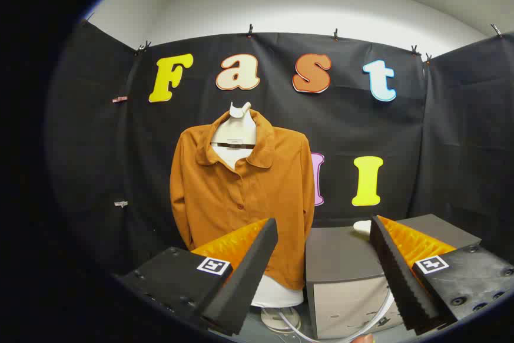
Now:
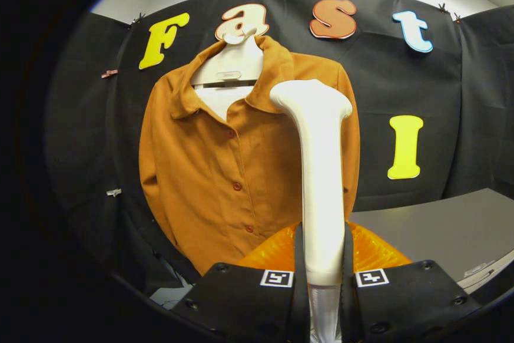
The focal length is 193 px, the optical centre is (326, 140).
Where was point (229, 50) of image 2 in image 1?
[233, 121]
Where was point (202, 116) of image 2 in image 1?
[219, 165]
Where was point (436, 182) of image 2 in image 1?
[398, 209]
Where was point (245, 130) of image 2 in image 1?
[246, 175]
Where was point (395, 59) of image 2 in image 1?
[362, 108]
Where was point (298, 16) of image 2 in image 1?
[284, 68]
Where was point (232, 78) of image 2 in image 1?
[237, 143]
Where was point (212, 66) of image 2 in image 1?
[223, 131]
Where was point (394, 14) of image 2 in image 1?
[365, 65]
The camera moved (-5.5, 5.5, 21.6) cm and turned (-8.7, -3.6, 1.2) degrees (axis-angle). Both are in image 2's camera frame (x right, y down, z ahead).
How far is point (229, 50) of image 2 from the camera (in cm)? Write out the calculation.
Same point in image 1: (233, 121)
Lens distortion: too large to triangulate
Depth by eye ≈ 28.8 cm
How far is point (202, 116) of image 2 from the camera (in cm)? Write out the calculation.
Same point in image 1: (219, 165)
Lens distortion: too large to triangulate
Depth by eye ≈ 26.3 cm
